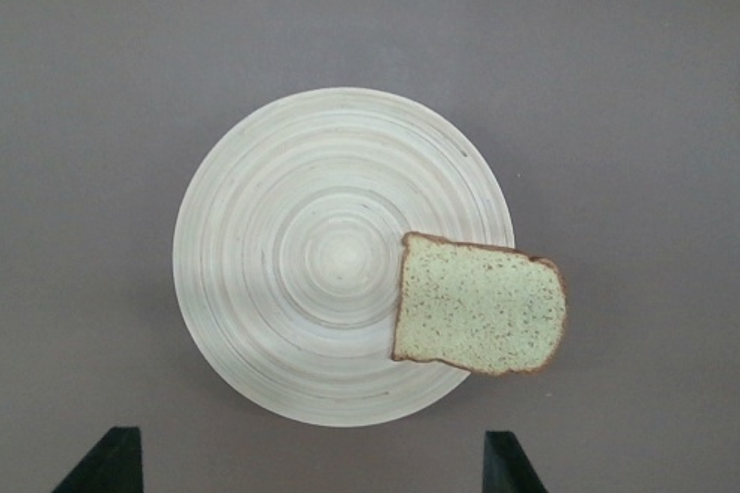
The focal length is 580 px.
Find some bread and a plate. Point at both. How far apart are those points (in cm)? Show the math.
Bread: pixel (482, 309), depth ≈ 49.4 cm
Plate: pixel (302, 205), depth ≈ 52.7 cm
Gap across the image ≈ 18.0 cm
Depth gap = 52.7 - 49.4 = 3.3 cm
Straight-line distance = √(gap across the image² + depth gap²) = √(18.0² + 3.3²) = 18.3 cm
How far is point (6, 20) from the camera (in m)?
0.517
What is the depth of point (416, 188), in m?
0.518
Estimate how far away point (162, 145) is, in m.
0.532
